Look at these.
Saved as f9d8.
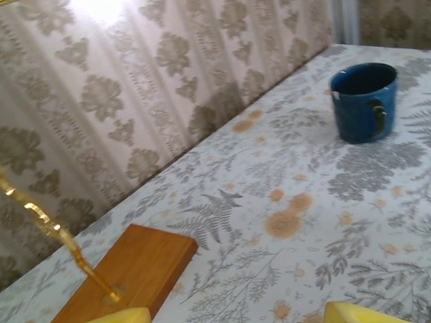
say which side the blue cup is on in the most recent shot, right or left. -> right
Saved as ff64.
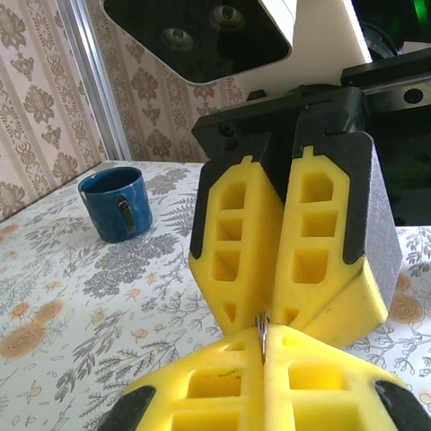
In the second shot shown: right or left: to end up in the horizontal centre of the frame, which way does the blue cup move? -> right
